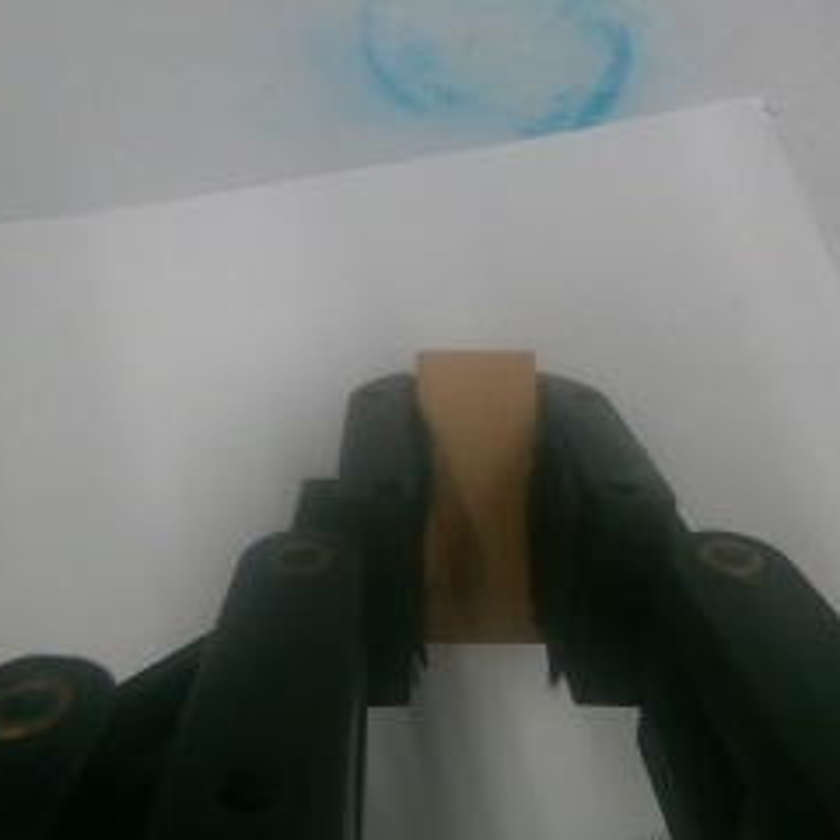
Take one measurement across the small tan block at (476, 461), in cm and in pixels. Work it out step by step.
Actual span ≈ 3.6 cm
Opposite edges: (475, 351), (479, 641)
Apparent span = √((479 − 475)² + (641 − 351)²) = 290 px
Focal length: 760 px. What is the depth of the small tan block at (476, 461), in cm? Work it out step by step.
Depth = focal length × actual span ÷ apparent span = 760 × 3.6 ÷ 290 = 9.4 cm
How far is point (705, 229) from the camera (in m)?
0.128
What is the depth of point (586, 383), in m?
0.119
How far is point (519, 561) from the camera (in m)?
0.093
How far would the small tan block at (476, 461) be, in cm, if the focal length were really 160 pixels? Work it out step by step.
Depth = focal length × actual span ÷ apparent span = 160 × 3.6 ÷ 290 = 2.0 cm
